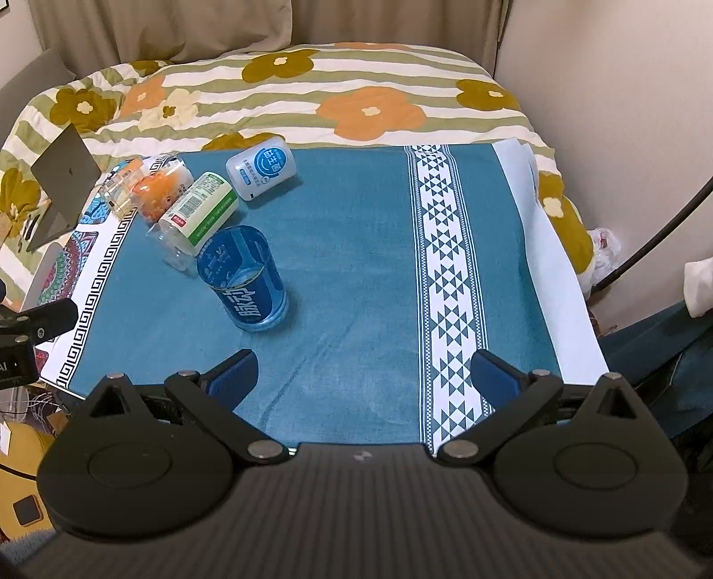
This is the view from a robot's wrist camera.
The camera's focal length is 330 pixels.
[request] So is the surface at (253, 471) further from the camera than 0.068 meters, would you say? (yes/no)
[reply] no
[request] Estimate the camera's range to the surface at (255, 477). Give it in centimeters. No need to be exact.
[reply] 5 centimeters
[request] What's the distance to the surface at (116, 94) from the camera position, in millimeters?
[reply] 983 millimeters
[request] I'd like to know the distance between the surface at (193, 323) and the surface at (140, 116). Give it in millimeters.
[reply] 1042 millimeters
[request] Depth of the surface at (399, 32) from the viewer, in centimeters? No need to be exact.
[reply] 120 centimeters
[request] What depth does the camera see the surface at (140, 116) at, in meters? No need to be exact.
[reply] 0.90 meters
